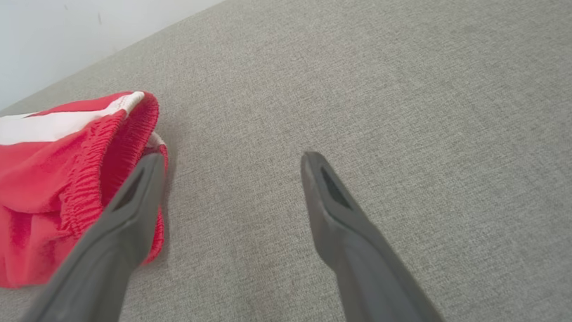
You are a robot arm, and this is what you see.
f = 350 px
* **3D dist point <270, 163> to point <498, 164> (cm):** 12.3
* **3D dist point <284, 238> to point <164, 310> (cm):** 7.6
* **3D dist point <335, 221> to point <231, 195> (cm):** 13.5
